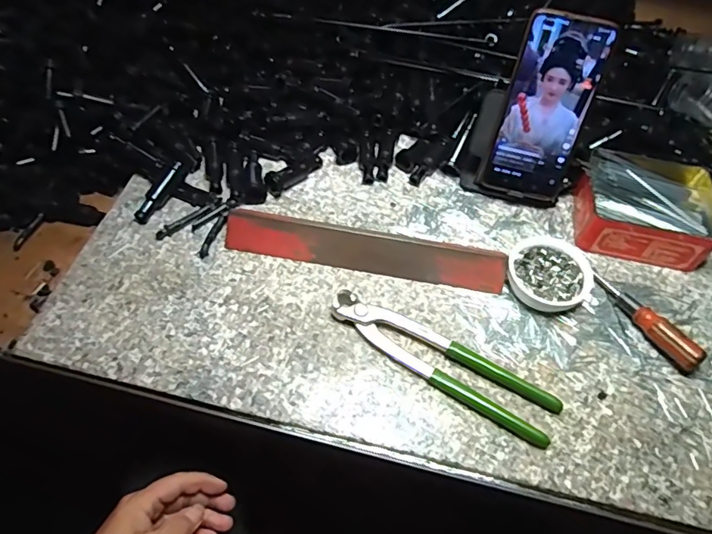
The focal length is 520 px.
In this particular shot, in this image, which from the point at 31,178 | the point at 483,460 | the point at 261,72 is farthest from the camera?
the point at 261,72

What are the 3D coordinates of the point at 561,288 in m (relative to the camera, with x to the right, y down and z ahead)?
(0.187, 0.019, 0.468)

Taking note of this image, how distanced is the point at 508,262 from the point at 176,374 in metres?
0.304

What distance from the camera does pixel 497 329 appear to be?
17.99 inches

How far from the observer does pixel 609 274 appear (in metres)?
0.500

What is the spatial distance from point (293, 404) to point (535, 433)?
0.189 m

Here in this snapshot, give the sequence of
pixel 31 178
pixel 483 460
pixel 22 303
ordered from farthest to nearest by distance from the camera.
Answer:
1. pixel 31 178
2. pixel 22 303
3. pixel 483 460

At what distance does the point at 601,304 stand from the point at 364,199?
25.2 centimetres

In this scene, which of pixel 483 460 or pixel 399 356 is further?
pixel 399 356

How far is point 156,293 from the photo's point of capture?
464mm

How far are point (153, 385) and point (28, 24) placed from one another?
1.314 feet

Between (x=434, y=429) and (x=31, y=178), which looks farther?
(x=31, y=178)

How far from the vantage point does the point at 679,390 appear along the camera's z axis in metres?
0.434

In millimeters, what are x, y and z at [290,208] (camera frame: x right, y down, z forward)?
(-68, -61, 532)

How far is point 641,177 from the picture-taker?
0.537 metres

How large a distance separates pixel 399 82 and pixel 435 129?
7.1 centimetres

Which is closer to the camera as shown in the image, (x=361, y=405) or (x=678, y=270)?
(x=361, y=405)

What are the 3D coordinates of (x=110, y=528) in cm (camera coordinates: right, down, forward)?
(-18.5, 19.6, 39.3)

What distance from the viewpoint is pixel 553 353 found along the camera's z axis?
446 mm

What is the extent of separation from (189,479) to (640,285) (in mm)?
448

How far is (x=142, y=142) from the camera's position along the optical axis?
0.547 metres

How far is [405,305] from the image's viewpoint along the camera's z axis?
1.542 feet

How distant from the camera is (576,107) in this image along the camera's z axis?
1.575 ft
